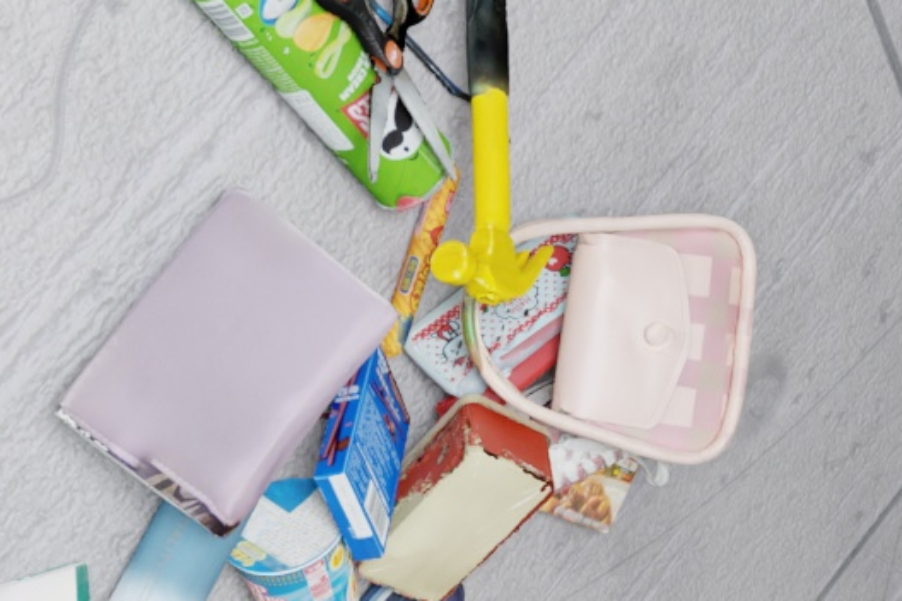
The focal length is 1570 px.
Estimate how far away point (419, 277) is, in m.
1.192
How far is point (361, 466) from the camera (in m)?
1.153
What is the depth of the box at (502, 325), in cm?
126.3
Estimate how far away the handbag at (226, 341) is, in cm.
105.5
